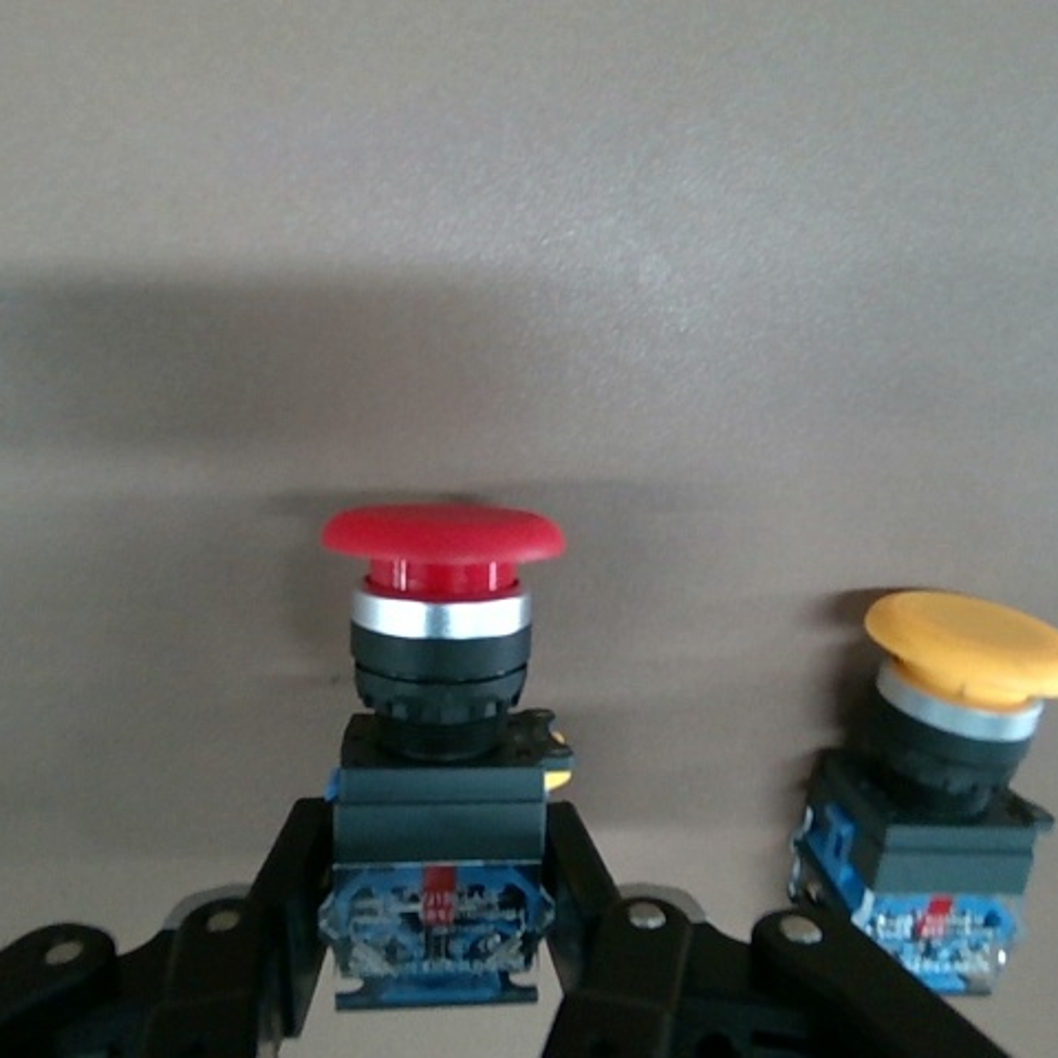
### what length is the red-capped button
0.037 m.

